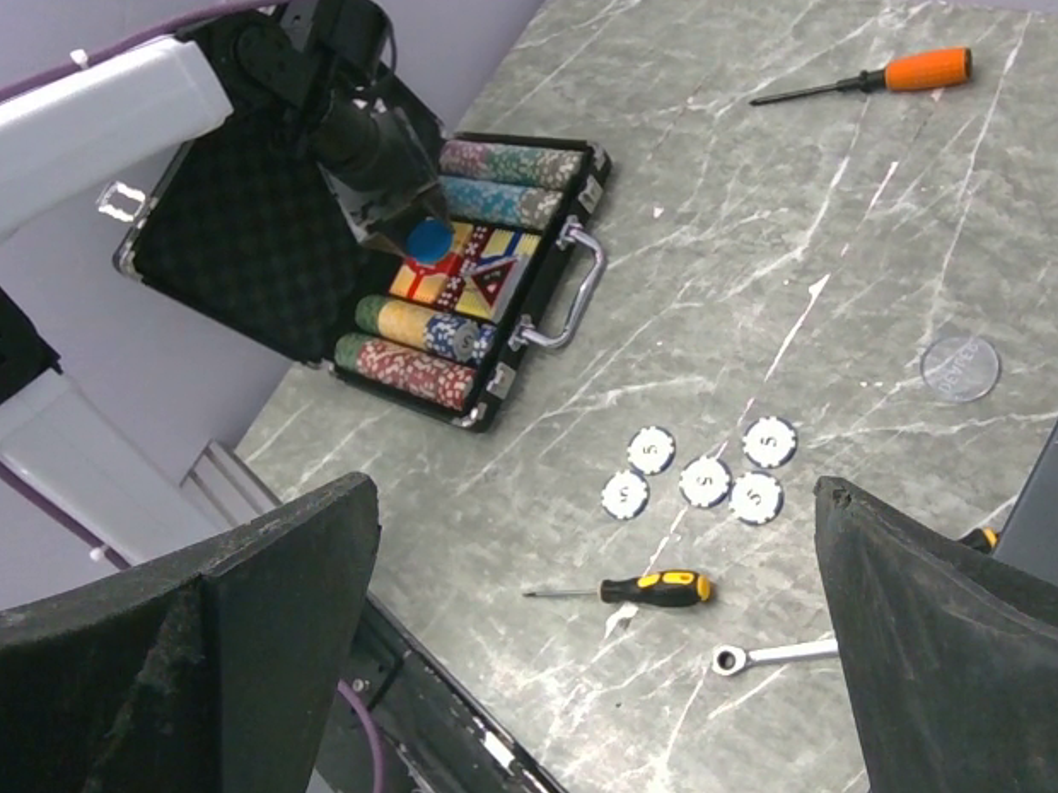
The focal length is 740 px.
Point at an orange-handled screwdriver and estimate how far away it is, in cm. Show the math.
Location: (935, 69)
Endpoints: (752, 99), (971, 63)
Size in pixels = √((971 - 752)² + (99 - 63)²) = 222 px
True size ≈ 18.5 cm
Depth = focal length · true size / size in pixels = 740 · 18.5 / 222 = 61.7 cm
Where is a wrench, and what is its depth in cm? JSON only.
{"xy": [736, 660], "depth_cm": 50.7}
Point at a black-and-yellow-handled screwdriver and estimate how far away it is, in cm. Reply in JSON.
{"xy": [674, 589], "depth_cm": 51.9}
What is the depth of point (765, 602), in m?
0.513
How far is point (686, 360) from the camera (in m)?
0.613
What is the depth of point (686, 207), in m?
0.673
